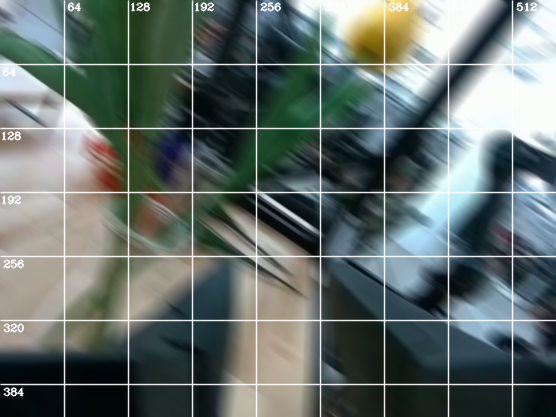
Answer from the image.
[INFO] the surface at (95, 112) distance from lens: 18.3 centimeters
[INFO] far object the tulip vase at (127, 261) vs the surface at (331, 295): the tulip vase at (127, 261)
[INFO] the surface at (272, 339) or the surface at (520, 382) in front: the surface at (520, 382)
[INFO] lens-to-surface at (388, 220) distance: 194.5 centimeters
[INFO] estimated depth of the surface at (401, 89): 426.7 centimeters
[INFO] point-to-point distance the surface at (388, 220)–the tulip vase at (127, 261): 187.1 centimeters
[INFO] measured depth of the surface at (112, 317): 20.5 centimeters
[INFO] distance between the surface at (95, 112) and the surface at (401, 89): 451.6 centimeters
